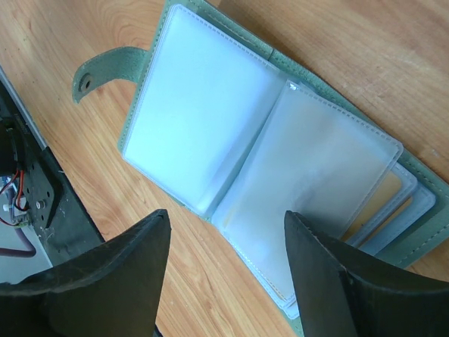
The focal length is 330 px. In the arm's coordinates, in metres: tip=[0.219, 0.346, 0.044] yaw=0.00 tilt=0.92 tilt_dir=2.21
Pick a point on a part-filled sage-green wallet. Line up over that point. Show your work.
Part-filled sage-green wallet: pixel (247, 166)
Going straight down, the gripper lands at: (240, 211)
Offset right in the picture ≈ 0.005 m
Offset up in the picture ≈ 0.024 m
Picture right, in the arm's axes = (cos(yaw), sin(yaw)) = (cos(0.00), sin(0.00)) = (1.000, 0.000)
Picture up, in the arm's axes = (-sin(yaw), cos(yaw)) = (0.000, 1.000)
Move = offset right × picture right + offset up × picture up = 0.005 × (1.000, 0.000) + 0.024 × (0.000, 1.000) = (0.005, 0.024) m
New position = tip + move = (0.219, 0.346) + (0.005, 0.024) = (0.224, 0.370) m
Distance to move = √(0.005² + 0.024²) = 0.025 m
Lined up to begin with (within 0.02 m)? 0.025 ≥ 0.02, so no
